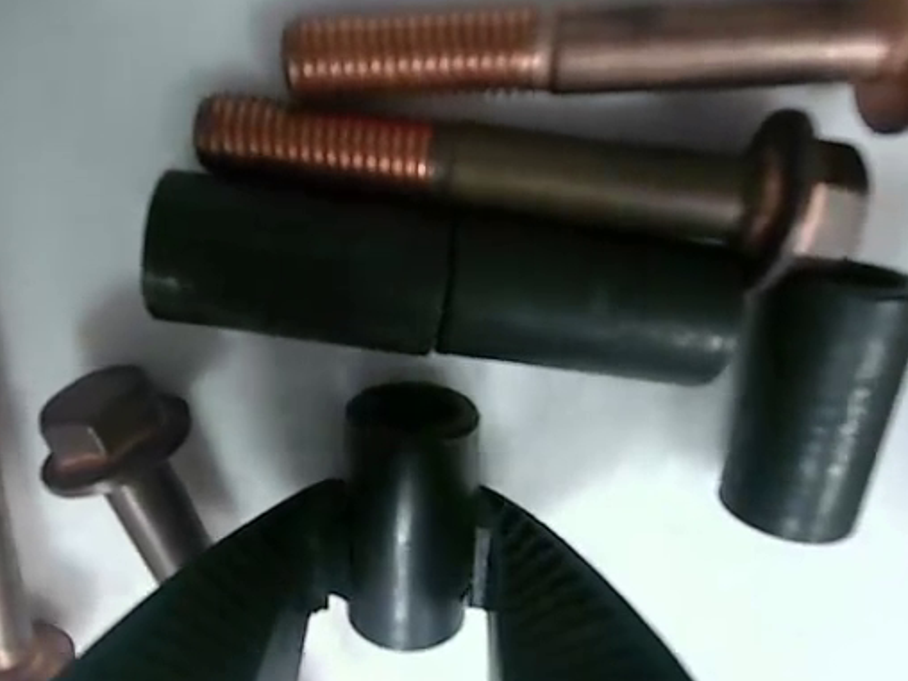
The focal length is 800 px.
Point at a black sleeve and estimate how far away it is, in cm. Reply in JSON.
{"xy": [408, 476], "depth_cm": 10.5}
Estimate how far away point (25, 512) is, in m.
0.121
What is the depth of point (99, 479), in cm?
10.6
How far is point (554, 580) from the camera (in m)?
0.104
